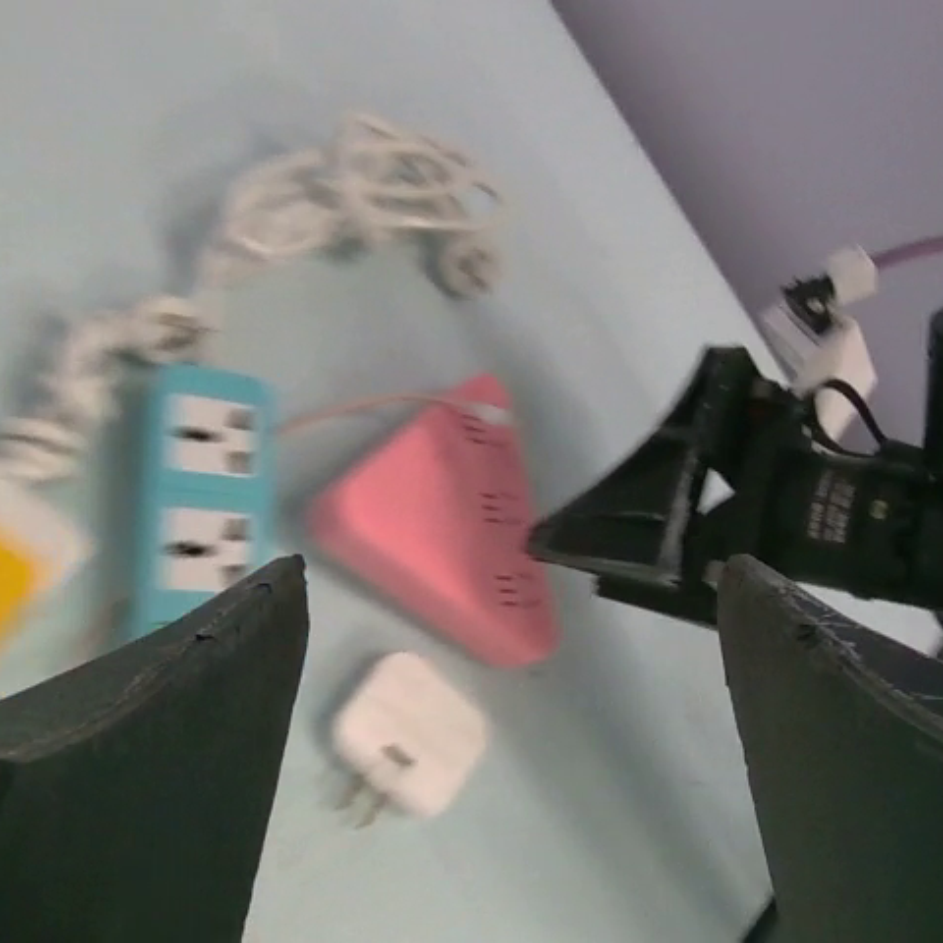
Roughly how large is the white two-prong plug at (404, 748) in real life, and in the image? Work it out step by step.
Actual size: about 6.5 cm
Edge pixels: (346, 705), (459, 789)
Size in pixels = sqrt((459 - 346)^2 + (789 - 705)^2) = 141 px
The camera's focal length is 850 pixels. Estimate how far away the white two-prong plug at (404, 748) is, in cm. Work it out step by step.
Distance = focal length * actual size / size in pixels = 850 * 6.5 / 141 = 39.2 cm
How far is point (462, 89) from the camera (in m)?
0.563
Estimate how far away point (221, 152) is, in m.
0.445
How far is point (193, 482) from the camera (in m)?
0.346
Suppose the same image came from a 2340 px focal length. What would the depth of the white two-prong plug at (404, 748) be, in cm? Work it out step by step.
Distance = focal length * actual size / size in pixels = 2340 * 6.5 / 141 = 107.9 cm
